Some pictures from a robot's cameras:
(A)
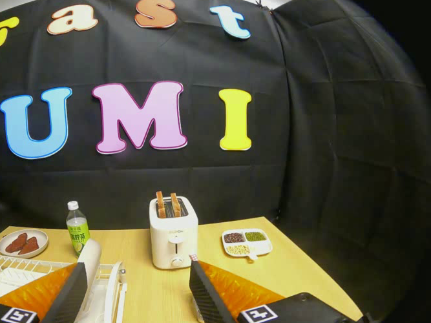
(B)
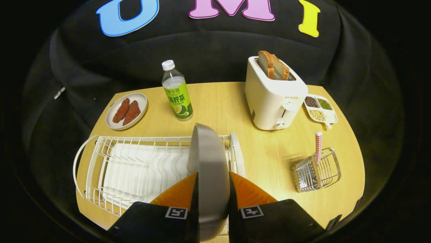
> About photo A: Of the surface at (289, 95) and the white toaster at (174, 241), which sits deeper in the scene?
surface at (289, 95)
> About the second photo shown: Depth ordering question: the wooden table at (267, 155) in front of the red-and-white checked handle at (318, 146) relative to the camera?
no
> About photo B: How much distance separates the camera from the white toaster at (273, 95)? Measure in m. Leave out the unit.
0.263
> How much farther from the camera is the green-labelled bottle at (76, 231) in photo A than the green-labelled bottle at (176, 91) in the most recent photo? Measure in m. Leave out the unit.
0.134
